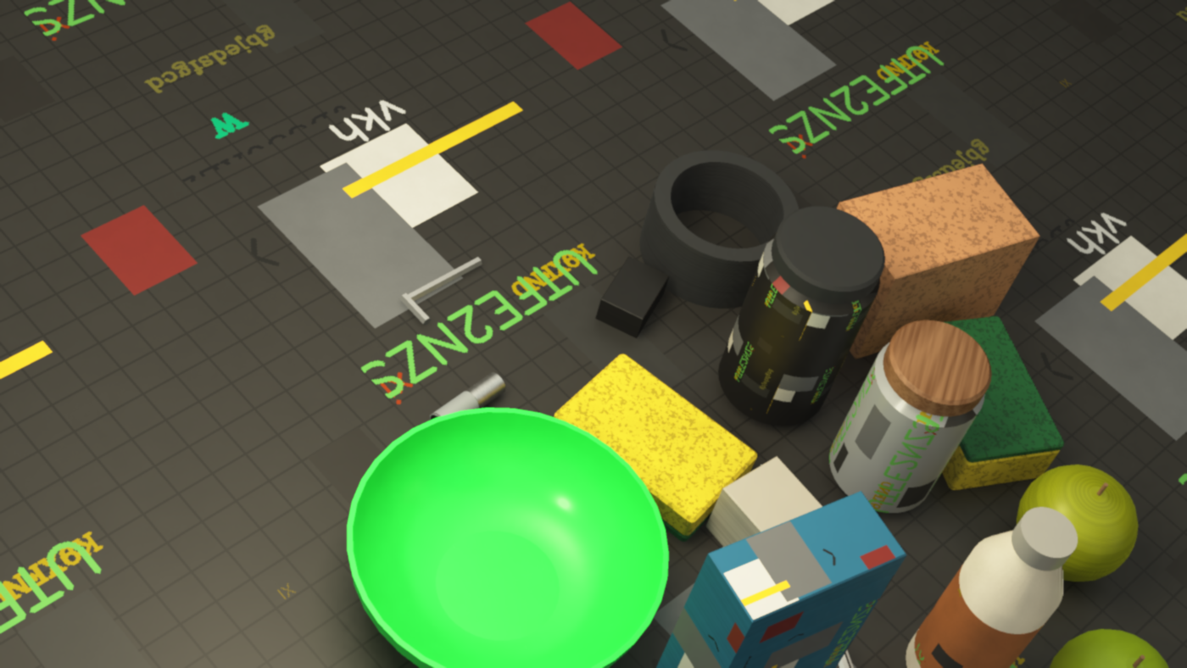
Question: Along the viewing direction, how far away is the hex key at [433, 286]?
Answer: about 1.065 m

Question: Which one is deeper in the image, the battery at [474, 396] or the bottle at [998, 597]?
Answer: the battery

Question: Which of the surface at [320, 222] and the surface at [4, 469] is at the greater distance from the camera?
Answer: the surface at [320, 222]

